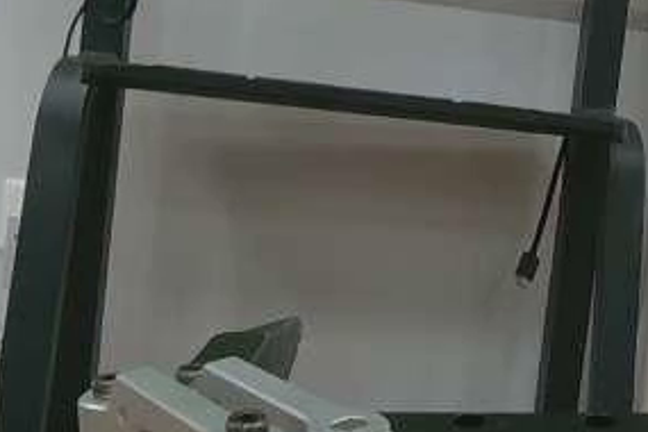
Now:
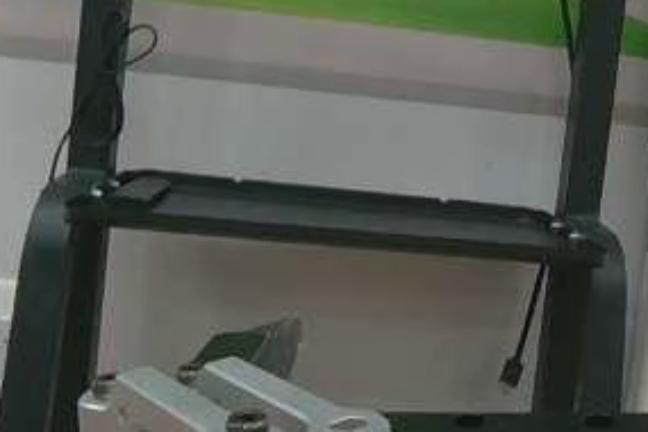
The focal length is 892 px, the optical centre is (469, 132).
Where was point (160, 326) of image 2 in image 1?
[171, 229]
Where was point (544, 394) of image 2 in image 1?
[560, 292]
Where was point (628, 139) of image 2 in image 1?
[643, 46]
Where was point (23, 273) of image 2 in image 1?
[37, 140]
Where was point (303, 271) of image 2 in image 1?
[315, 175]
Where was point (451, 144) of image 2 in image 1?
[465, 47]
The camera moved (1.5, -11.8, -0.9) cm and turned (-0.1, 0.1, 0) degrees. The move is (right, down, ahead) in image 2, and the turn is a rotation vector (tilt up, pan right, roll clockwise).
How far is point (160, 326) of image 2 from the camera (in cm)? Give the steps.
In image 1: (171, 229)
Lens distortion: small
Corrected for the turn = (171, 229) rotated by (0.1, -0.1, 0) degrees = (169, 227)
Parallax in y = 227 − 326 = -99 px
Pixels from centre = 227 − 132 = 95 px
Depth = (focal length × move down − pixels from centre × move ahead) ÷ parallax = (892 × (-11.8) − 95 × (-0.9)) ÷ (-99) = (-10525.6 − (-85.5)) ÷ (-99) = -10440.1 ÷ (-99) = 105.5 cm
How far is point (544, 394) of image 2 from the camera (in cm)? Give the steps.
In image 1: (560, 292)
Lens distortion: small
Corrected for the turn = (560, 292) rotated by (0.1, -0.1, 0) degrees = (558, 290)
Parallax in y = 290 − 394 = -104 px
Pixels from centre = 290 − 132 = 158 px
Depth = (focal length × move down − pixels from centre × move ahead) ÷ parallax = (892 × (-11.8) − 158 × (-0.9)) ÷ (-104) = (-10525.6 − (-142.2)) ÷ (-104) = -10383.4 ÷ (-104) = 99.8 cm
